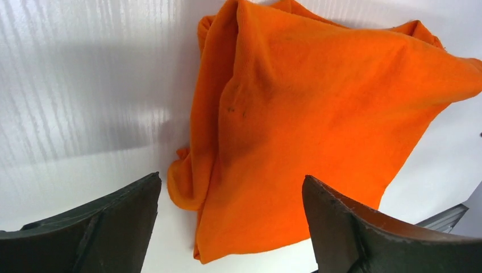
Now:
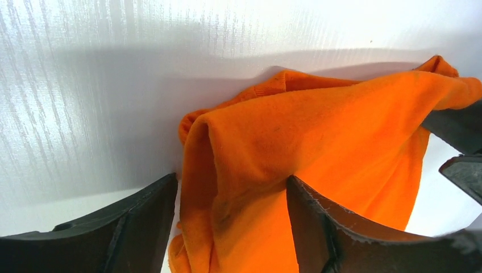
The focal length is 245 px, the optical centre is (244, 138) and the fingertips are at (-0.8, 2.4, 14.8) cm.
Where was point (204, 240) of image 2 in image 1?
[209, 146]
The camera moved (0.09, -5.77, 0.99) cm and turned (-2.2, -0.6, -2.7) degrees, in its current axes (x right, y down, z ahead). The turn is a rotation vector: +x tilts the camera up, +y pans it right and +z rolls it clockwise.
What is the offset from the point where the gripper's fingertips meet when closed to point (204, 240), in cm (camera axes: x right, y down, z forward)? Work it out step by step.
Same point in image 1: (209, 146)
Lens distortion: small
Corrected for the turn = (209, 146) rotated by (2.2, 0.6, 2.7) degrees = (212, 135)
Parallax in y = 135 - 240 = -105 px
Pixels from centre = 135 - 138 = -3 px
Depth = (focal length * move down - pixels from centre * move ahead) / parallax = (245 * (-5.77) - (-3) * 0.99) / (-105) = (-1413.65 - (-2.97)) / (-105) = -1410.68 / (-105) = 13.4 cm
Right of the camera = (x - centre x) * depth / focal length = (204 - 244) * 13.4 / 245 = -2.2 cm
Down from the camera = (y - centre y) * depth / focal length = (240 - 138) * 13.4 / 245 = 5.6 cm
Offset = (right, down, depth) - fingertips = (-2.2, 5.6, 13.4) - (-0.8, 2.4, 14.8) = (-1.4, 3.2, -1.4) cm
Between the fingers? maybe
